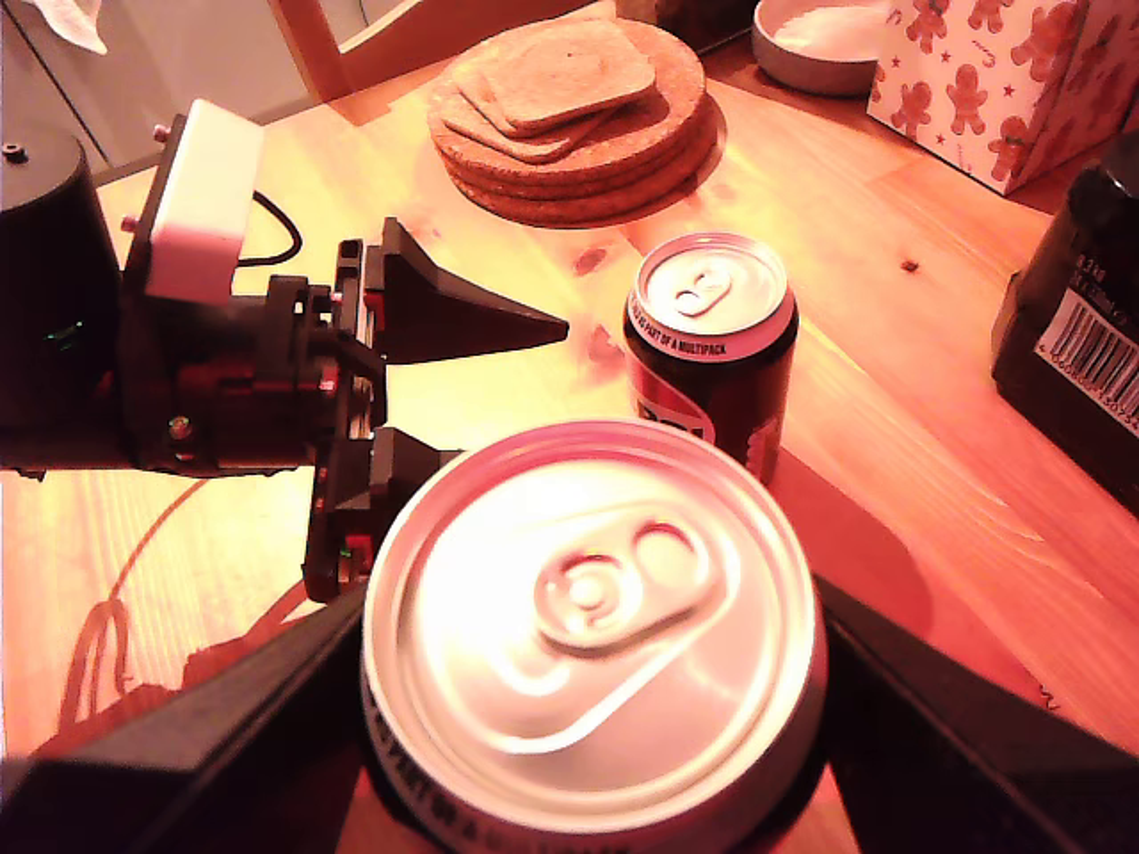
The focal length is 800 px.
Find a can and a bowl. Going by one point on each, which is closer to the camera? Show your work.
Can: at (595, 668), depth ≈ 9.3 cm
Bowl: at (815, 45), depth ≈ 56.9 cm
Comparison: 9.3 < 56.9
Closer: can
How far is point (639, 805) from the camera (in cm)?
8.4
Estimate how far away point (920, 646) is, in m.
0.10
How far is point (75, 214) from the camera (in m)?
0.22
